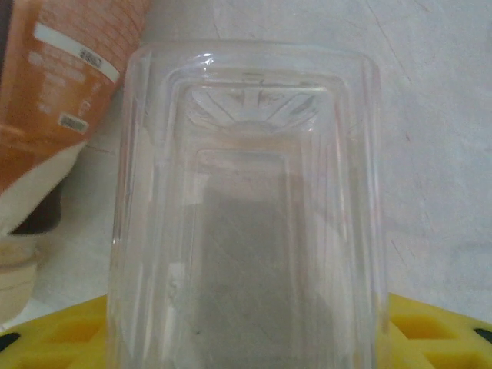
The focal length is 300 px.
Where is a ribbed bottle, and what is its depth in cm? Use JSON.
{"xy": [246, 200], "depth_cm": 11.1}
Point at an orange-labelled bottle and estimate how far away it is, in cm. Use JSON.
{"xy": [69, 77], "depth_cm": 7.5}
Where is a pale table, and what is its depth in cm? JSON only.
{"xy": [446, 154], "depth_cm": 11.6}
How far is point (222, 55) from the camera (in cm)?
11.8
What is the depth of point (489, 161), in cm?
11.7
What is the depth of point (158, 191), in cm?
11.1
